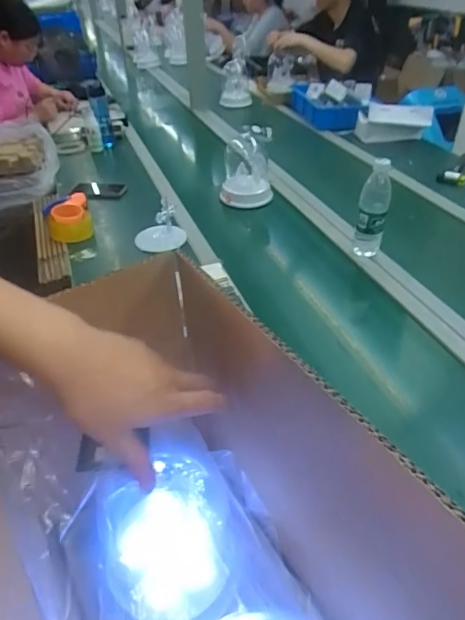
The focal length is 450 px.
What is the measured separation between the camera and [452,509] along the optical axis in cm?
22.5

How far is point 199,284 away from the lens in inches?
16.32

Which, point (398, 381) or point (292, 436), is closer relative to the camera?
point (292, 436)

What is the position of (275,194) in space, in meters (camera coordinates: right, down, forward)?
(0.128, -0.345, 1.352)

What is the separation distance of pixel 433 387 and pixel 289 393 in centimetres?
79.9

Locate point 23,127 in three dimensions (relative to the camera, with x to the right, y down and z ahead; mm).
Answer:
(-699, -611, 1514)

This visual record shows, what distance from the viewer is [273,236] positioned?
1423 millimetres

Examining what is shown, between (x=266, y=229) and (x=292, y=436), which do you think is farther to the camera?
(x=266, y=229)

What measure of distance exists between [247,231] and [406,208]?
478 mm

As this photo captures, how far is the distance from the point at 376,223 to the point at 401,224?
35.0 centimetres

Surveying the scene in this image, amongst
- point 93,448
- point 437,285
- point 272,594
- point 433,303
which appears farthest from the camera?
point 437,285

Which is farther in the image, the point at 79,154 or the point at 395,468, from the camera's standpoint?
the point at 79,154

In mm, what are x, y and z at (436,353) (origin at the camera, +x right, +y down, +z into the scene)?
(530, 113, 1177)

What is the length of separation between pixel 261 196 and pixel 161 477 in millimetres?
1080

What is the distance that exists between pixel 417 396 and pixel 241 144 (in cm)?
86.4

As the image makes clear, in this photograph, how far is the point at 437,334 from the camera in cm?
90.3

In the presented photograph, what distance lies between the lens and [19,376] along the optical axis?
1.252 ft

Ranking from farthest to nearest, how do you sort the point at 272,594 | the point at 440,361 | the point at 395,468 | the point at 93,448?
the point at 440,361 → the point at 395,468 → the point at 272,594 → the point at 93,448

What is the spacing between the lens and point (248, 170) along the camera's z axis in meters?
1.372

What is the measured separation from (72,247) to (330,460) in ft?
2.879

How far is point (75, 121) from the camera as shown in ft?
6.203

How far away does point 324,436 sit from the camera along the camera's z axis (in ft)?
1.679

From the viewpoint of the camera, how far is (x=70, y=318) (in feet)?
1.026
